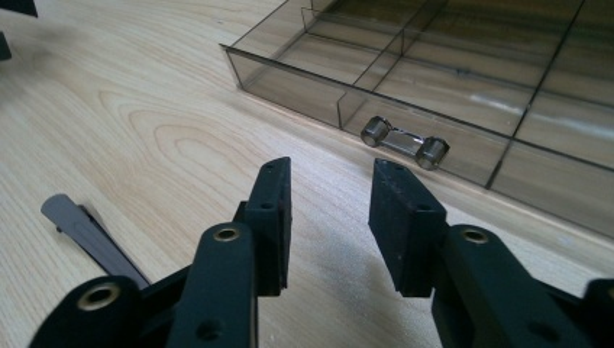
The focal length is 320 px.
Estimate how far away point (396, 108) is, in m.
0.125
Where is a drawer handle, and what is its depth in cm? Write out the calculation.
Location: (404, 142)
Edges: (365, 125), (444, 158)
Apparent span = sqrt((444 - 365)**2 + (158 - 125)**2) = 86 px
Actual span ~ 3.4 cm
Depth = focal length * actual span / apparent span = 320 * 3.4 / 86 = 12.7 cm
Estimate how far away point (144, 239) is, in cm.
14.0
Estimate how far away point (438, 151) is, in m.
0.120
